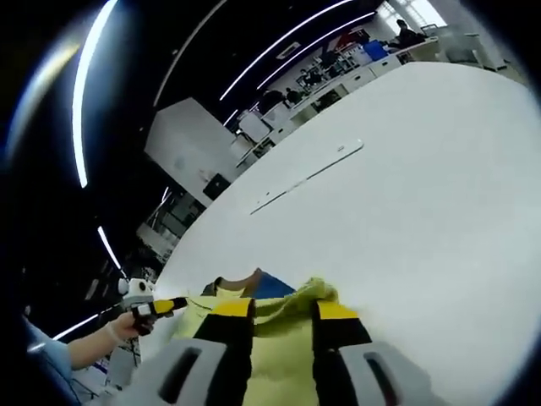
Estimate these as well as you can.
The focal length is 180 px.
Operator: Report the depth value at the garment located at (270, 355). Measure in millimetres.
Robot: 123
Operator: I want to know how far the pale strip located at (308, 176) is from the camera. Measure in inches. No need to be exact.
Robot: 13
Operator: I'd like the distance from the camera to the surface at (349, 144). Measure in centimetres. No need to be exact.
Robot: 30
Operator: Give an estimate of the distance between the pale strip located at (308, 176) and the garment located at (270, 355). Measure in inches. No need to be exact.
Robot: 12
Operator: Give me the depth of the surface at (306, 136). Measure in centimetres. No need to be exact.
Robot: 59
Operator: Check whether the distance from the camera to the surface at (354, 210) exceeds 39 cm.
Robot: No.
